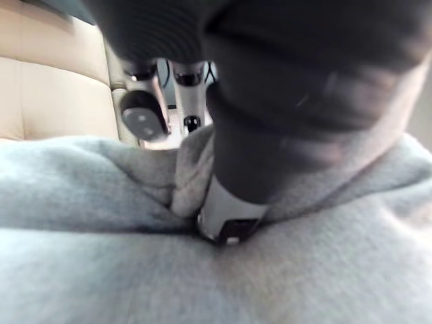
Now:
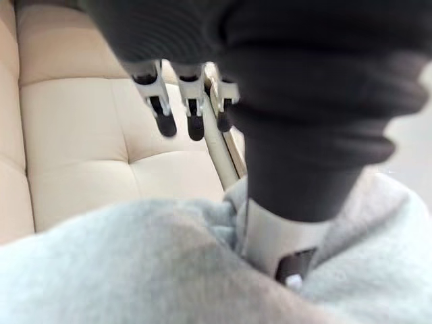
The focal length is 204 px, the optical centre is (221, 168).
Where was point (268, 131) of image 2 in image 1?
on the gripper
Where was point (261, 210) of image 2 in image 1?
on the gripper
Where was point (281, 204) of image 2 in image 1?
on the gripper
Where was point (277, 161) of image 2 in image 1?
on the gripper
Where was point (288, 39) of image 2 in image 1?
on the gripper
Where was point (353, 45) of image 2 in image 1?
on the gripper
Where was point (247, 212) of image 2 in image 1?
on the gripper
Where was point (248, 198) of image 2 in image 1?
on the gripper
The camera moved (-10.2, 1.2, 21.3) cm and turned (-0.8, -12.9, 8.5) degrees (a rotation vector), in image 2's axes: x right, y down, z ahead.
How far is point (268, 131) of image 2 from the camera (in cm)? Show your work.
Same point in image 1: it moves with the camera, so can't triangulate
Depth by eye ≈ 5.4 cm
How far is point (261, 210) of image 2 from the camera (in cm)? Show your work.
Same point in image 1: it moves with the camera, so can't triangulate
Depth by eye ≈ 7.1 cm
